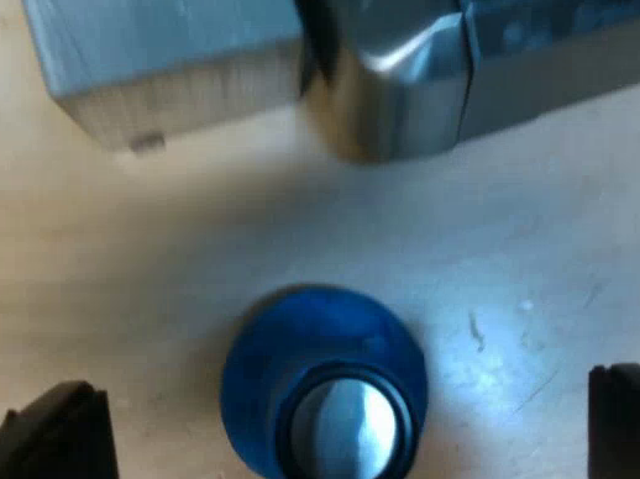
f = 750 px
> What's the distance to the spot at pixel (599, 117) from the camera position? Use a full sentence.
The distance between the lens and the spot at pixel (599, 117) is 20.4 centimetres.
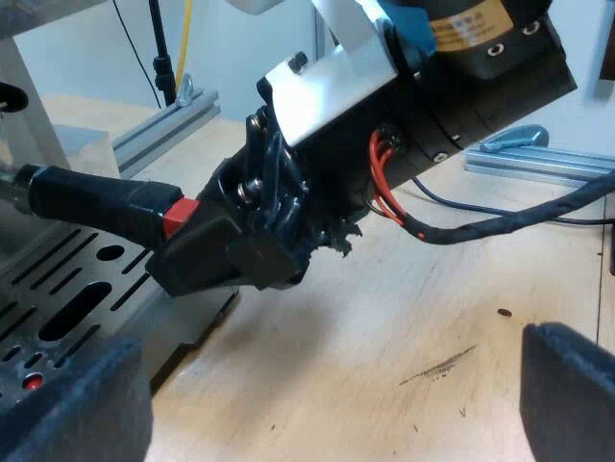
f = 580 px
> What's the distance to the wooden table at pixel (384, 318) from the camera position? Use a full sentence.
The distance between the lens and the wooden table at pixel (384, 318) is 42.9 centimetres.
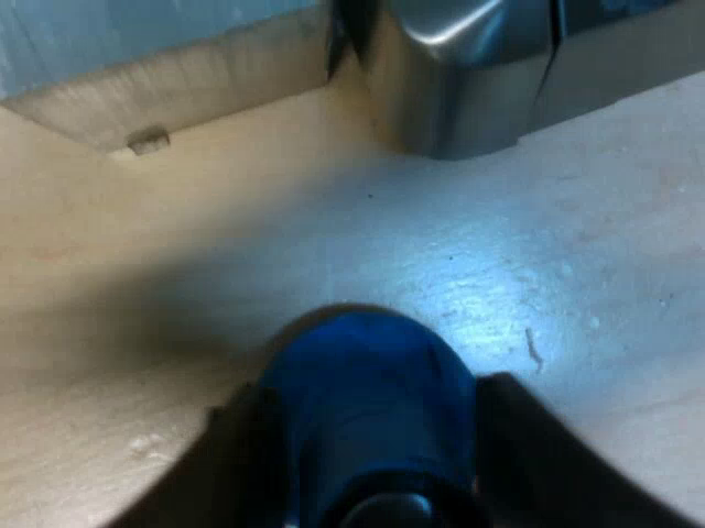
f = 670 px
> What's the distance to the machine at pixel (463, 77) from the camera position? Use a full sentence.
The distance between the lens and the machine at pixel (463, 77) is 10.4 centimetres.
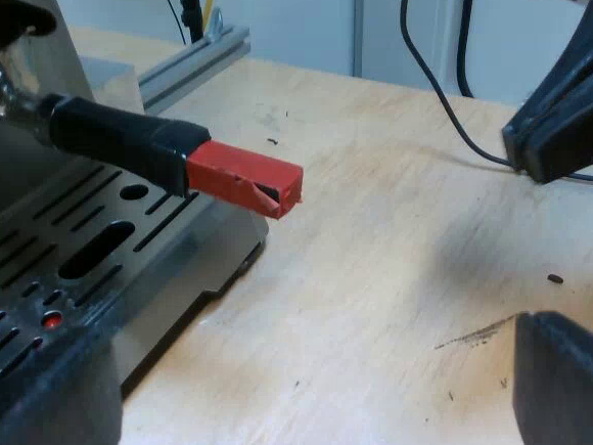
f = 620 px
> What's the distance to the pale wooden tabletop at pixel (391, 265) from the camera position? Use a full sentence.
The distance between the lens and the pale wooden tabletop at pixel (391, 265) is 43.2 centimetres.
